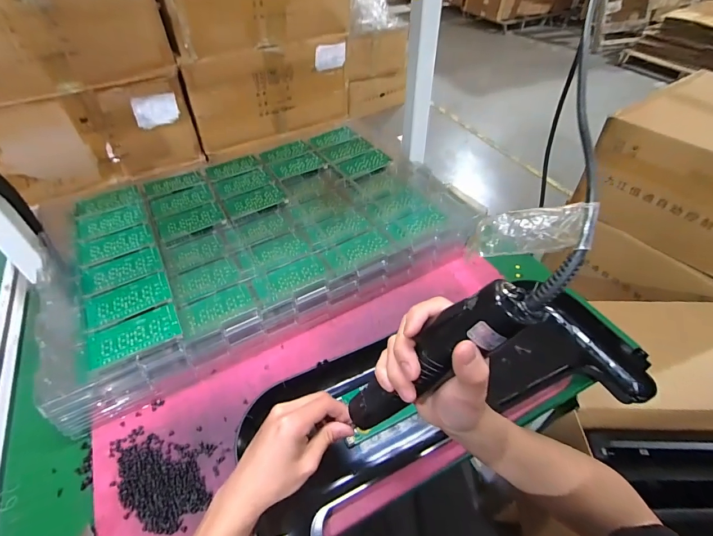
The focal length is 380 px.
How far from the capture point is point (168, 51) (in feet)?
3.239

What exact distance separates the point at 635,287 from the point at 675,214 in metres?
0.242

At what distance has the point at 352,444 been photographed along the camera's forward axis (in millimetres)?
437

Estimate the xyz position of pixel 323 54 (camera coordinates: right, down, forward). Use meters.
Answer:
(-0.105, -0.669, 1.182)

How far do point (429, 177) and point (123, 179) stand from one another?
923mm

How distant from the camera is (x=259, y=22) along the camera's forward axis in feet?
3.358

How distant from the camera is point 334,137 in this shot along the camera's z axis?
0.860 metres

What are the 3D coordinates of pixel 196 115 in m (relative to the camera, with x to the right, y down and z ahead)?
(-0.474, -0.453, 1.115)

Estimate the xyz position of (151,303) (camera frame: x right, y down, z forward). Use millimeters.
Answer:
(-284, 49, 521)

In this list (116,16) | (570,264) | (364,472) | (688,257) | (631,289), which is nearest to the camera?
(570,264)

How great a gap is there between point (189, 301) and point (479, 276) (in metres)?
0.453

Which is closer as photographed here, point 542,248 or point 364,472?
point 542,248

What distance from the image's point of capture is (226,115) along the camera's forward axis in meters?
1.159

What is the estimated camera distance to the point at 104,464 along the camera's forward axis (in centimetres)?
43.6

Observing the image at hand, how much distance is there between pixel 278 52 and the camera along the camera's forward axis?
1.115 m

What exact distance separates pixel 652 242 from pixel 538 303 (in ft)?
3.478

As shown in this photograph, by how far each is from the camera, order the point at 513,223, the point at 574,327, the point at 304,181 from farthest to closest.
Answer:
the point at 304,181
the point at 574,327
the point at 513,223

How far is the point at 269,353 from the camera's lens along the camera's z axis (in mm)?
538

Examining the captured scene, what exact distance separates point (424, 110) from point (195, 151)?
76.7 cm

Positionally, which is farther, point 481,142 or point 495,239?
point 481,142

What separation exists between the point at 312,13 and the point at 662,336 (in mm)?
1409

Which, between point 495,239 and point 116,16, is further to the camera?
point 116,16

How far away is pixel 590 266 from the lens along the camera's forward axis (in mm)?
1205
